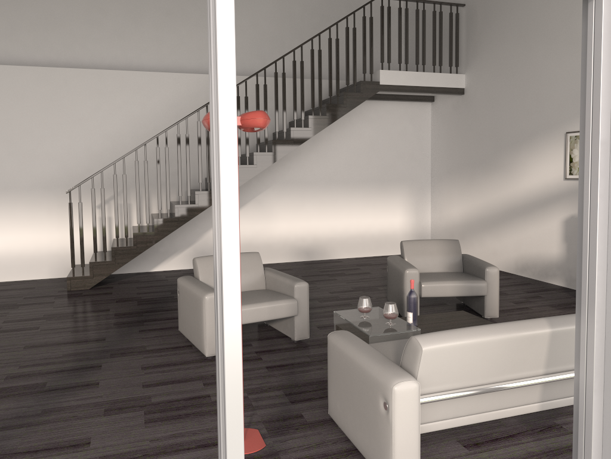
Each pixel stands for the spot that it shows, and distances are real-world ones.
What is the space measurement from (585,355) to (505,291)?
14.5ft

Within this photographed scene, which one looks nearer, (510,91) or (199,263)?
(199,263)

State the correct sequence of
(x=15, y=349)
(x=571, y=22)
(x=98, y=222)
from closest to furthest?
(x=15, y=349)
(x=571, y=22)
(x=98, y=222)

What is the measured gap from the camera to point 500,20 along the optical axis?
760 cm

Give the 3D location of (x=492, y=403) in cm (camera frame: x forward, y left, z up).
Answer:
(267, -95, -98)

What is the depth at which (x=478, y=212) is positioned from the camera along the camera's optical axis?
8.24m

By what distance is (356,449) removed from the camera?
9.22 ft

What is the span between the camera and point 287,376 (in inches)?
151

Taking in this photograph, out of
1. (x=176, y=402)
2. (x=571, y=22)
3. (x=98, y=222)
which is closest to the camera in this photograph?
(x=176, y=402)

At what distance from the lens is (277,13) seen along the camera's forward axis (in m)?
9.45

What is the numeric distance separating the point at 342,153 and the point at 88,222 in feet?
13.6

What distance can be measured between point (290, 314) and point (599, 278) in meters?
2.69

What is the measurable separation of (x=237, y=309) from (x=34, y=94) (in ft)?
23.2

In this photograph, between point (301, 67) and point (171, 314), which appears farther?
point (301, 67)

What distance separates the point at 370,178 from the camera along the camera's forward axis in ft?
29.9

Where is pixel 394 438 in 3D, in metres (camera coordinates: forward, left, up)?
(2.37, -0.40, -1.03)

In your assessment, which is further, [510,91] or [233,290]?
[510,91]

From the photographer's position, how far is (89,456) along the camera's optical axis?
278cm

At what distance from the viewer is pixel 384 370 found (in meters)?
2.48

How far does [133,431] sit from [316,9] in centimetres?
835

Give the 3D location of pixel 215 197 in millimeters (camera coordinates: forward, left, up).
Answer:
(1653, 281, 36)

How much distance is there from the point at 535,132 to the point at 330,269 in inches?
136

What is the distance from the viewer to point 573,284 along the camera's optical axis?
6.49 m
